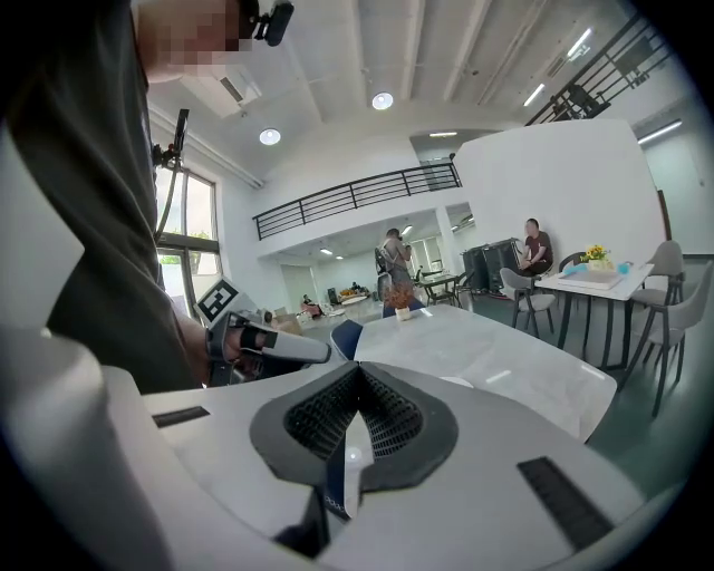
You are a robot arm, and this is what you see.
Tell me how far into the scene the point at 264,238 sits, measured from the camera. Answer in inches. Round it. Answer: About 175 in.
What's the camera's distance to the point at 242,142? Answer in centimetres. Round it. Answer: The point at 242,142 sits about 340 cm away.
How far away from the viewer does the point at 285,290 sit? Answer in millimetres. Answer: 5598 mm, roughly.
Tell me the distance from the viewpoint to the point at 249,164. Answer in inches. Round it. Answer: Maybe 161 in.
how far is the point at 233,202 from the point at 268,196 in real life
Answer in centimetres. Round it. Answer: approx 108 cm
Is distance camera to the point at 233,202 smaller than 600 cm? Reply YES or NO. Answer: YES
